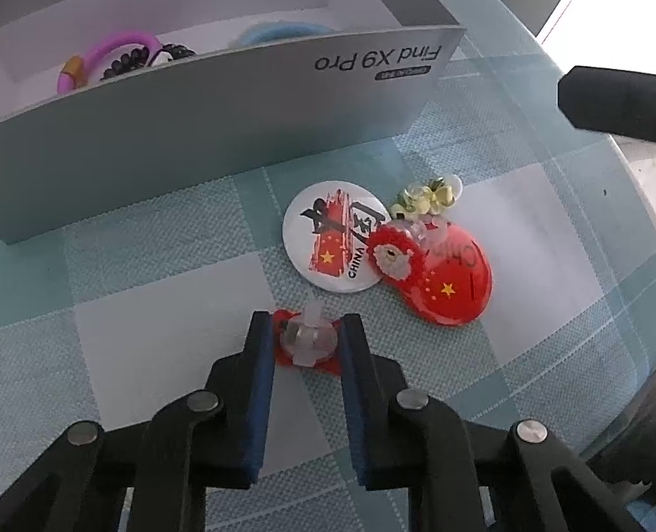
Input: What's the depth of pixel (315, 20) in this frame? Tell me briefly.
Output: The camera sees pixel (315, 20) at a depth of 17.7 centimetres.
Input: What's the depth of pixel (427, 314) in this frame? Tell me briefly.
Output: The camera sees pixel (427, 314) at a depth of 13.3 centimetres.
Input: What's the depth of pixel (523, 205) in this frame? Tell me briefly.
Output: The camera sees pixel (523, 205) at a depth of 16.4 centimetres.
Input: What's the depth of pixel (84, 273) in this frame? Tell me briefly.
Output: The camera sees pixel (84, 273) at a depth of 12.1 centimetres.
